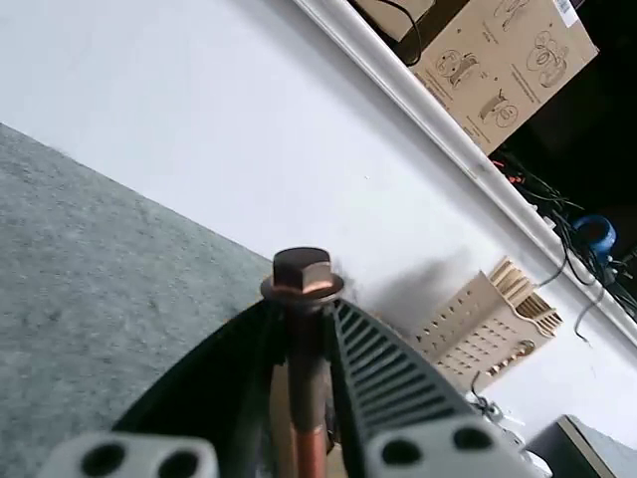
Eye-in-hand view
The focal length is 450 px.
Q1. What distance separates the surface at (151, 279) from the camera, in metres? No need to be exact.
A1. Maybe 0.37 metres.

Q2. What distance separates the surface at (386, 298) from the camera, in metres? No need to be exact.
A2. Maybe 0.65 metres.

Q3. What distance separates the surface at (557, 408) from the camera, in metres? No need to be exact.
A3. Maybe 0.93 metres.

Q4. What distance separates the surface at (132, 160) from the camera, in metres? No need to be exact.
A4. Maybe 0.43 metres.

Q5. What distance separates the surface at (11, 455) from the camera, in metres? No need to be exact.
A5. Maybe 0.19 metres.

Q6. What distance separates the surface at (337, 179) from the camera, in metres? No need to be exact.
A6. Maybe 0.52 metres.

